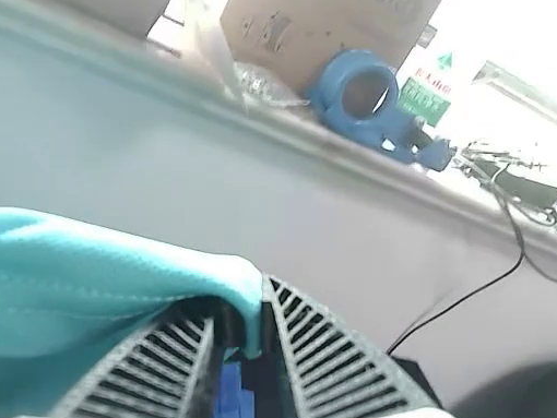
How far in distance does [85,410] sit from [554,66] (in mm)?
1068

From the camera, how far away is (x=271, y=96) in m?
0.47

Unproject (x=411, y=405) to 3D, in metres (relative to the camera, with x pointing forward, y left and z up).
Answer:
(0.086, -0.023, -0.033)

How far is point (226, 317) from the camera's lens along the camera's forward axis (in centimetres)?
11.8

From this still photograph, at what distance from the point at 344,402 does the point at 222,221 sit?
1.453 ft

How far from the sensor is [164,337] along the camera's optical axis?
0.10 m

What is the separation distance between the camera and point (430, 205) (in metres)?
0.57

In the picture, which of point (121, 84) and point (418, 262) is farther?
point (418, 262)

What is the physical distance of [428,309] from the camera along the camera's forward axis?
664 millimetres

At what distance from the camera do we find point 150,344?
10.1 cm

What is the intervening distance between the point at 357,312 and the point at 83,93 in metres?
0.42

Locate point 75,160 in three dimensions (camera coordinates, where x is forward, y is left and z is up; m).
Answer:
(0.456, 0.187, 0.044)

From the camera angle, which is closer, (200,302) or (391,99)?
(200,302)

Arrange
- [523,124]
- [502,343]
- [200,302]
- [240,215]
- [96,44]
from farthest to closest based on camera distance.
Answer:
[523,124] > [502,343] > [240,215] > [96,44] > [200,302]

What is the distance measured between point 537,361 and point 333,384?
811mm

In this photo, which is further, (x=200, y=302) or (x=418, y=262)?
(x=418, y=262)

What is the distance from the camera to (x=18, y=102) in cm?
41.9

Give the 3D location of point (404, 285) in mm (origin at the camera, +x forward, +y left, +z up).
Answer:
(631, -159, -96)

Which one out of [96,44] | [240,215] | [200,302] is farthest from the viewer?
[240,215]

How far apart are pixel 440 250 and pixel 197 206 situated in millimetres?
305

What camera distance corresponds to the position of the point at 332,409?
0.09 m

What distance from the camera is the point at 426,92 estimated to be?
571 millimetres
